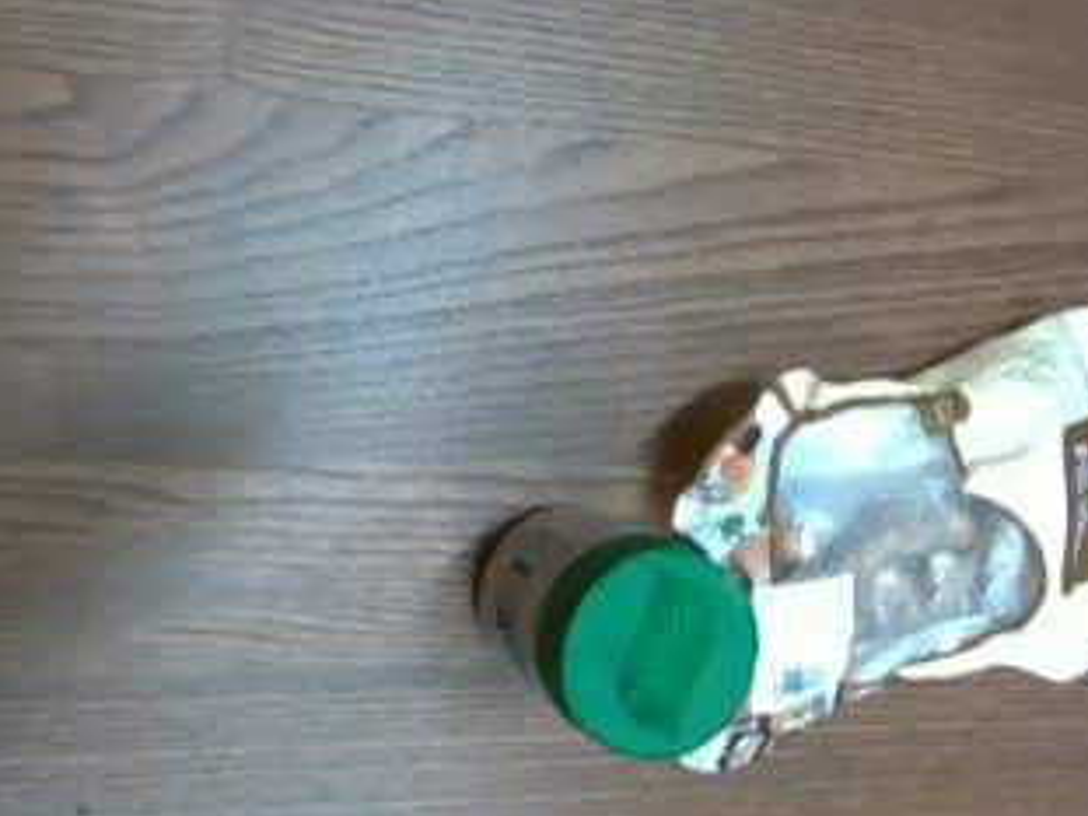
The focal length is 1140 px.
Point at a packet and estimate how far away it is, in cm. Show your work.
Pixel: (907, 506)
Opposite edges: (859, 382), (923, 676)
Apparent size = √((923 - 859)² + (676 - 382)²) = 301 px
Actual size ≈ 12.4 cm
Distance from the camera = focal length · actual size / apparent size = 1140 · 12.4 / 301 = 47.0 cm
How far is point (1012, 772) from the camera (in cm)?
49.0
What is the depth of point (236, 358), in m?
0.380
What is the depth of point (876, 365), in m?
0.453
